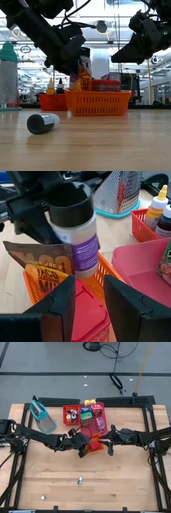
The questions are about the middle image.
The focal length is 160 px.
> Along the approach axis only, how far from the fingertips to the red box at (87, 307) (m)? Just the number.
0.033
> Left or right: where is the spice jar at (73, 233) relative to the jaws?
left
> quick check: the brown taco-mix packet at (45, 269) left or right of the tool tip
left
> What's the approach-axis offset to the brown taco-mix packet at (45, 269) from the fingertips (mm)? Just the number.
71
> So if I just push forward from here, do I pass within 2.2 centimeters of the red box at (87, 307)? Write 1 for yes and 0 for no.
0
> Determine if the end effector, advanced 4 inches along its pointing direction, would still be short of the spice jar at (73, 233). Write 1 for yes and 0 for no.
0
